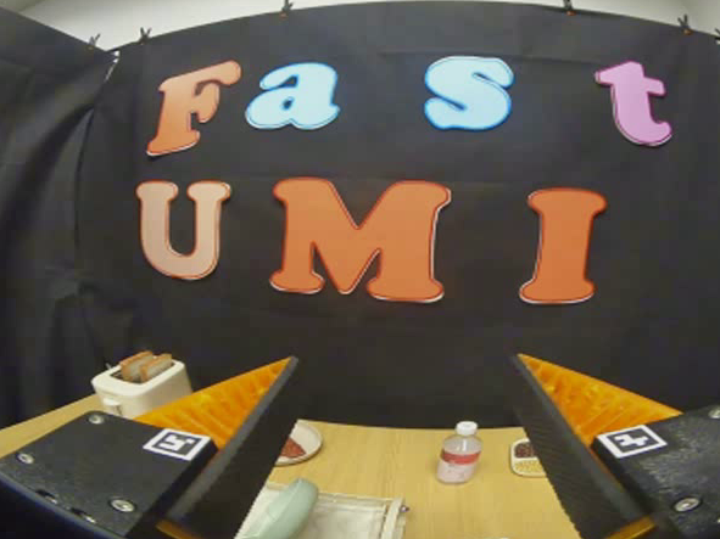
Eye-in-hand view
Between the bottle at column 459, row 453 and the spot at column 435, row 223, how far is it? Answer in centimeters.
48 centimeters.
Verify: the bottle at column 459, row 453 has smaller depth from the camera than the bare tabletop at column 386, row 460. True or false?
True.
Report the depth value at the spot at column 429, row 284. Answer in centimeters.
77 centimeters.
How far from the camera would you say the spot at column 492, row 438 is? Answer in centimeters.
74 centimeters.
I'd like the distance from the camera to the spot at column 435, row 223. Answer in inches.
30 inches.
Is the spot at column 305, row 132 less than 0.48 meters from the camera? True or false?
False.
